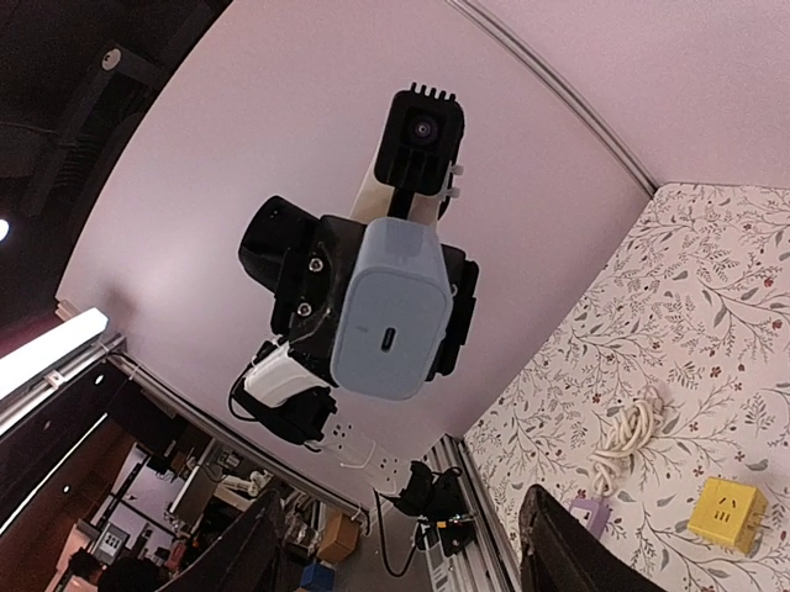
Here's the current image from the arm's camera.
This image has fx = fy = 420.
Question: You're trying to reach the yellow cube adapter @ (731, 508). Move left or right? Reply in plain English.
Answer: Right, no doubt.

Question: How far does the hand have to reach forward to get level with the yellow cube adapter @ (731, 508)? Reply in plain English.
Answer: 0.097 m more.

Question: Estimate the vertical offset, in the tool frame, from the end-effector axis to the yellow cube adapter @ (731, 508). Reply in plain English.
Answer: Move the gripper 0.206 m down.

